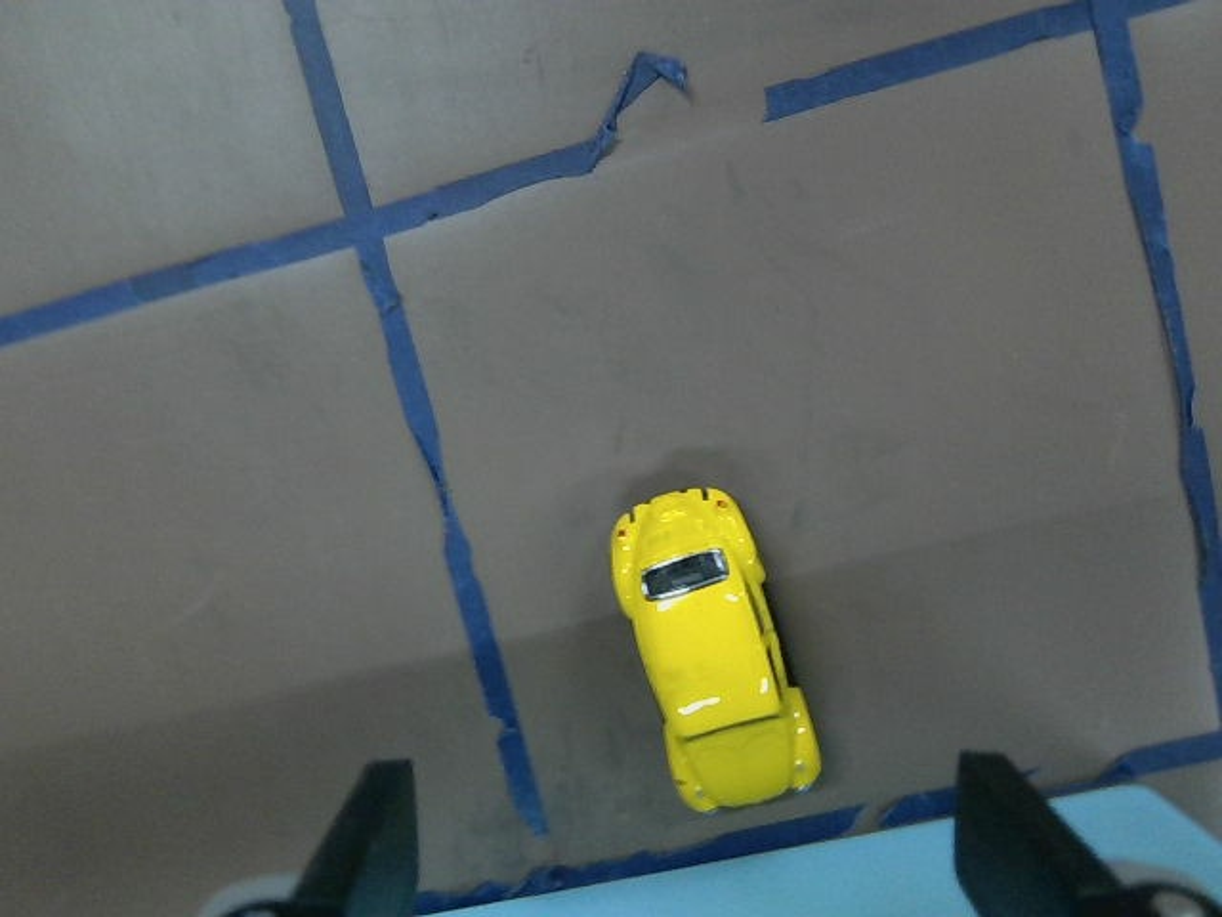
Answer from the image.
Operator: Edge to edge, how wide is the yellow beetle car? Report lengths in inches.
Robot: 1.7 in
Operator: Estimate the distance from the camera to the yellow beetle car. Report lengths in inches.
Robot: 10.6 in
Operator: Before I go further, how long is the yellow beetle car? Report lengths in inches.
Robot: 4.0 in
